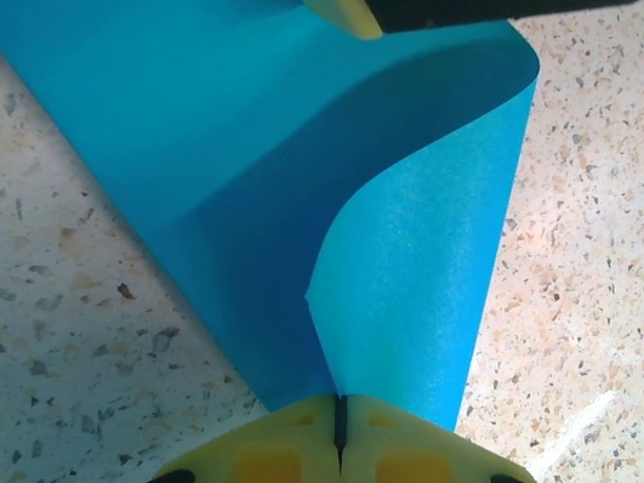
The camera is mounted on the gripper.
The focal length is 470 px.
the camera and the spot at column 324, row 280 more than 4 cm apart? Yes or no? Yes
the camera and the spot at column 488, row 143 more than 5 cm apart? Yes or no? Yes
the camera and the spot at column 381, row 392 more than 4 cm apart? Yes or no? Yes
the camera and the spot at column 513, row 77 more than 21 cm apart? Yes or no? No
